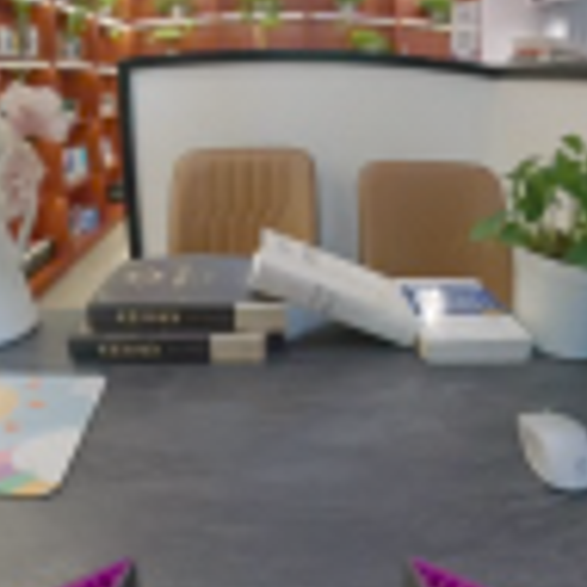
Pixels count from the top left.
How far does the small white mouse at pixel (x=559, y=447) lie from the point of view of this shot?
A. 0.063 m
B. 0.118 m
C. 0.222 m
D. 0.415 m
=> D. 0.415 m
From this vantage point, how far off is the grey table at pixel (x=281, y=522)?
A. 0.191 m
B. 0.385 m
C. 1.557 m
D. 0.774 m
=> B. 0.385 m
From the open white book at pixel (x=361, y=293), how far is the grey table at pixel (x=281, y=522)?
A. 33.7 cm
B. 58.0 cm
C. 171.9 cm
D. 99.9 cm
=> A. 33.7 cm
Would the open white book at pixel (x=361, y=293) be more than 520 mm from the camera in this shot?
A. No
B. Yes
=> B. Yes
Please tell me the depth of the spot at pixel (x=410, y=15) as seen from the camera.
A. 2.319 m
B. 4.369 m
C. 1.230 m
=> B. 4.369 m
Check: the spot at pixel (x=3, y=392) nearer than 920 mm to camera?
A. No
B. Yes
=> B. Yes
